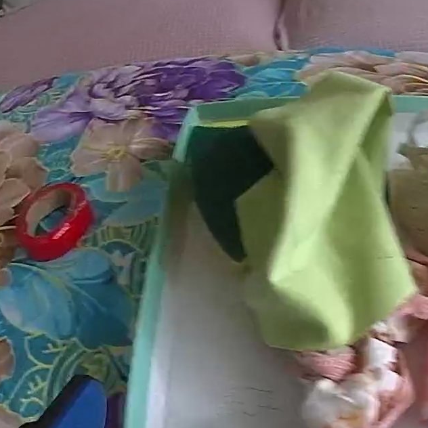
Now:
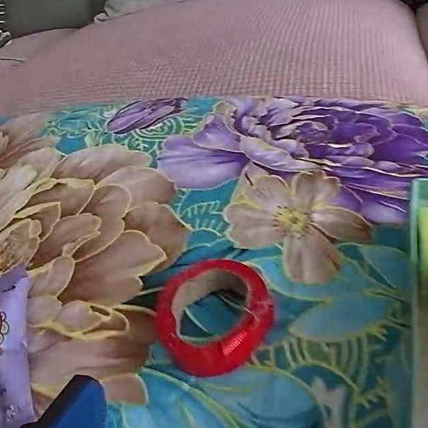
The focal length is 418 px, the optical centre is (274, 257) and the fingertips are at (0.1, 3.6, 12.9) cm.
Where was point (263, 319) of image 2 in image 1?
[80, 213]
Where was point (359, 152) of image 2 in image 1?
[176, 96]
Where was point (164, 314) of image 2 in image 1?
[21, 223]
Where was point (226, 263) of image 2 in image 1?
[62, 184]
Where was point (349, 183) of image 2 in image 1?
[162, 120]
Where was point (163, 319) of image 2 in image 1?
[20, 226]
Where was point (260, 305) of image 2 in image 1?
[78, 205]
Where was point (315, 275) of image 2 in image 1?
[125, 185]
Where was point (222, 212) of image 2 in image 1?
[70, 155]
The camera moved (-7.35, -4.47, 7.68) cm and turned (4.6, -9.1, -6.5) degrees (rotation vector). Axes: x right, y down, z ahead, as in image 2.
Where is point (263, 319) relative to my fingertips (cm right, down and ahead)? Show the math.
Same point in image 1: (80, 213)
Lens distortion: too large to triangulate
Depth by eye ≈ 17.9 cm
Right of the camera = (x − centre x) × depth ÷ focal length = (263 − 274) × 17.9 ÷ 418 = -0.5 cm
Down from the camera = (y − centre y) × depth ÷ focal length = (319 − 257) × 17.9 ÷ 418 = 2.7 cm
Offset = (right, down, depth) − fingertips = (-0.5, 2.7, 17.9) − (0.1, 3.6, 12.9) = (-0.6, -0.9, 5.0) cm
Would closing now pinch that exact spot? no
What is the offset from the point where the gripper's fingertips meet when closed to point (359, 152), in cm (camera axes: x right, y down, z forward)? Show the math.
Same point in image 1: (176, 96)
Lens distortion: too large to triangulate
Depth by eye ≈ 27.4 cm
Right of the camera ≈ 5.8 cm
Down from the camera ≈ -7.1 cm
Offset = (right, down, depth) − fingertips = (5.8, -7.1, 27.4) − (0.1, 3.6, 12.9) = (5.7, -10.7, 14.5) cm
Would closing now pinch that exact spot? no
